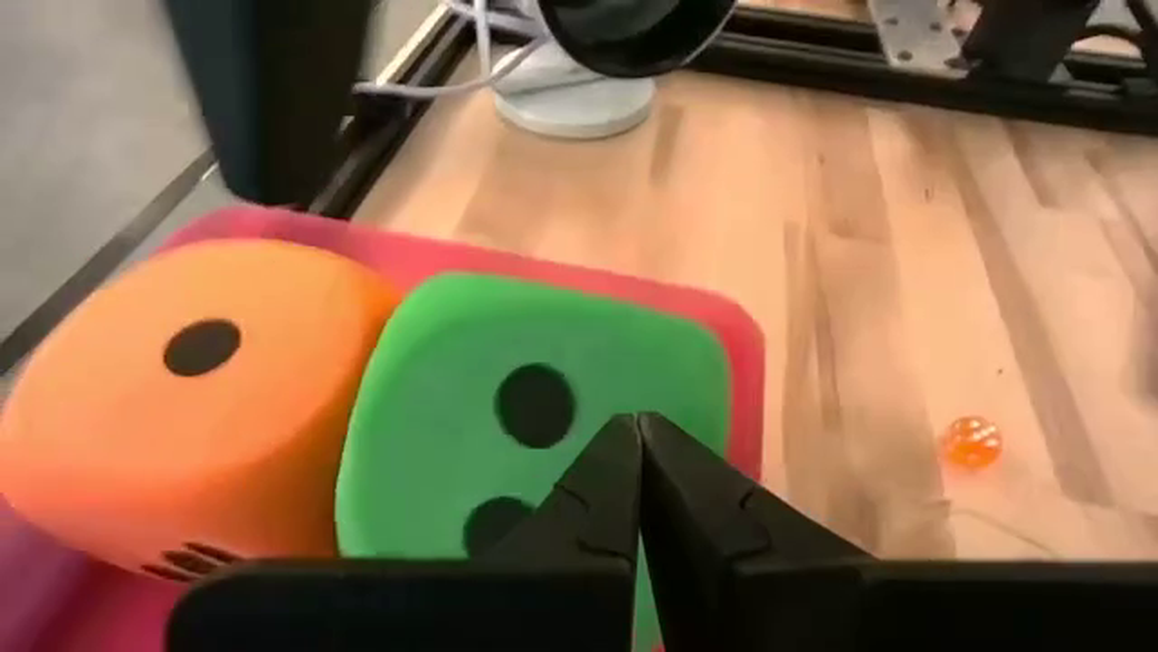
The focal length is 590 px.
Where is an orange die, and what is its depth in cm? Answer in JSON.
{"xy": [199, 408], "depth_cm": 13.0}
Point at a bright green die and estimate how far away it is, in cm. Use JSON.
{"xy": [541, 435], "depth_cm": 12.4}
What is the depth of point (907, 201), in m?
0.32
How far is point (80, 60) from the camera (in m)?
2.00
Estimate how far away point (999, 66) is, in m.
0.36
